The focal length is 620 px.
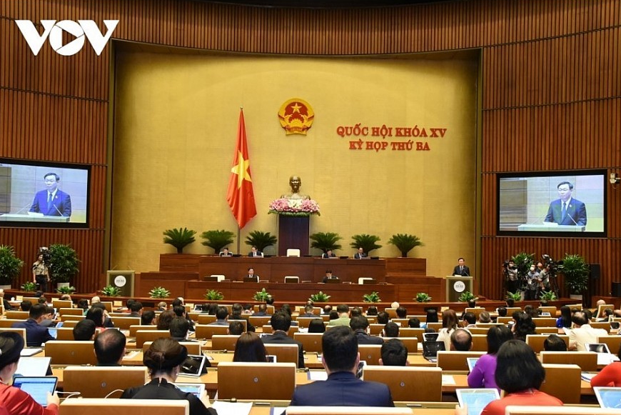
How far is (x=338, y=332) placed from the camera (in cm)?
283

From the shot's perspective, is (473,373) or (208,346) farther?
(208,346)

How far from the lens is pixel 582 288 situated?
13.9 meters

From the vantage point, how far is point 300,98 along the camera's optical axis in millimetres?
16796

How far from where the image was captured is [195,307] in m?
10.1

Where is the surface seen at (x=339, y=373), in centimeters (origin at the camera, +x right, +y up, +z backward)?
(13, -73, -273)

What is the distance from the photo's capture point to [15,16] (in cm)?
1462

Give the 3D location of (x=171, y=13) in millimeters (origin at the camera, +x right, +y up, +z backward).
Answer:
(-3589, 5019, -16072)

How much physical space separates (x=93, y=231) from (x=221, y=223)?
3.23m

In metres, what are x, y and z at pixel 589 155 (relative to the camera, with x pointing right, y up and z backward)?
(6.51, 1.21, -14.51)

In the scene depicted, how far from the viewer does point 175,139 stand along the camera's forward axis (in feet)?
54.6

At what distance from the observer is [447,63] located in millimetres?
16928

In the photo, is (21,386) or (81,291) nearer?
(21,386)

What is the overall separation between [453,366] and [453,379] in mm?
381

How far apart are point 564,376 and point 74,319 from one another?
5.90 m

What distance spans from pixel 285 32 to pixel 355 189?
4.61m

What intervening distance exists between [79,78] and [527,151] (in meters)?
11.2

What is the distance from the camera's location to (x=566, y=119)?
1491 centimetres

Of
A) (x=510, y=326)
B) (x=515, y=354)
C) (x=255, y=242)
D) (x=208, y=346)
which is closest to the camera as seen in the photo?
(x=515, y=354)

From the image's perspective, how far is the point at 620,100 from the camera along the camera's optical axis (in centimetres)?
1412

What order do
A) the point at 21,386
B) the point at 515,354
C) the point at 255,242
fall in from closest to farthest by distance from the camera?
the point at 515,354, the point at 21,386, the point at 255,242

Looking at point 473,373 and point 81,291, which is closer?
point 473,373

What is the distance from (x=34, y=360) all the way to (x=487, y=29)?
47.8 ft
